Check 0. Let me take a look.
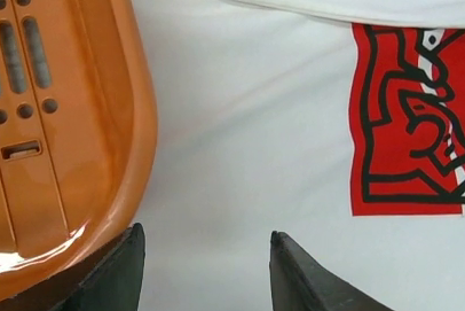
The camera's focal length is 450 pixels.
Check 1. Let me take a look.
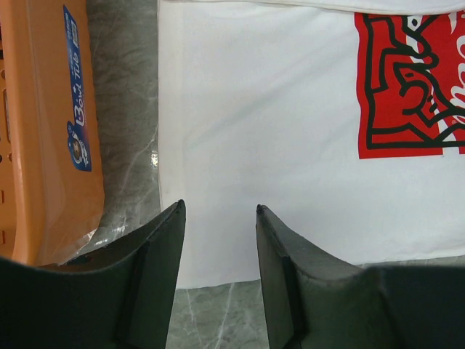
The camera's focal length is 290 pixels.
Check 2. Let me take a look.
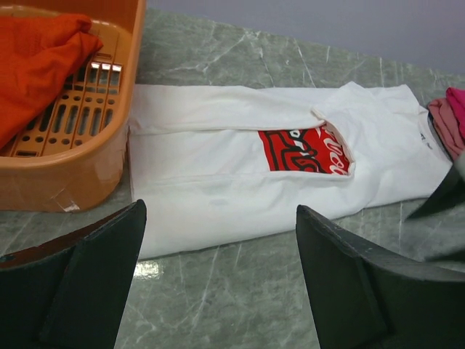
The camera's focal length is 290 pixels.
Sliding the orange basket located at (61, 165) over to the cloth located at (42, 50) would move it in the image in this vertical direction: up.
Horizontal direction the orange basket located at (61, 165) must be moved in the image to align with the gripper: right.
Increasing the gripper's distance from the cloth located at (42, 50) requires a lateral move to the right.
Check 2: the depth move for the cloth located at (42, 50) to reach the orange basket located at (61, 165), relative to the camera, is closer
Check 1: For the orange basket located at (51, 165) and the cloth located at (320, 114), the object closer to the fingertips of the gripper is the orange basket.
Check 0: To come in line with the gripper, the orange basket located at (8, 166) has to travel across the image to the right.
